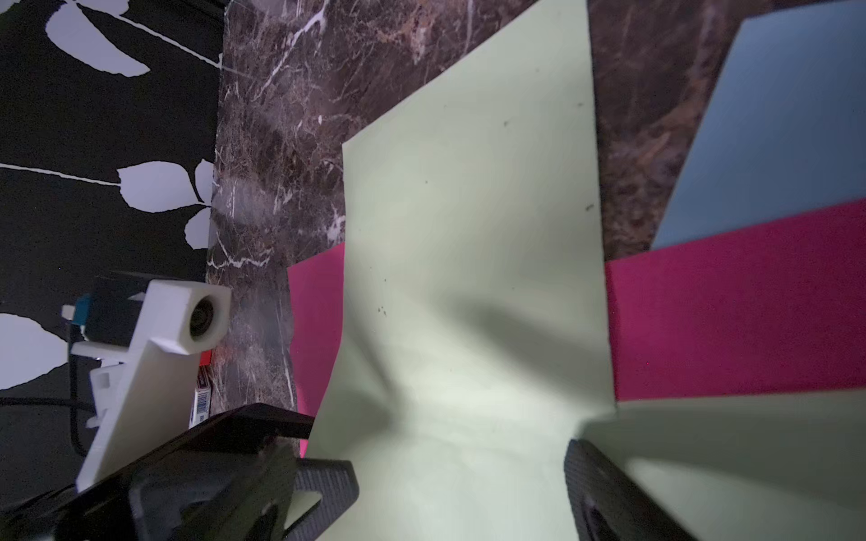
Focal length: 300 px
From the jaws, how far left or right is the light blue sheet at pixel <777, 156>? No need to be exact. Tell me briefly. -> Maybe 3 inches right.
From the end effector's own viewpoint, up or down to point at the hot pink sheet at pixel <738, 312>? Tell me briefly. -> In the picture, up.
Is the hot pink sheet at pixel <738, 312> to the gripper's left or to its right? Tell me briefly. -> Right, judging by the image.
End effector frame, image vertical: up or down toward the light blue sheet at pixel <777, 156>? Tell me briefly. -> Head up to aim at the light blue sheet at pixel <777, 156>.
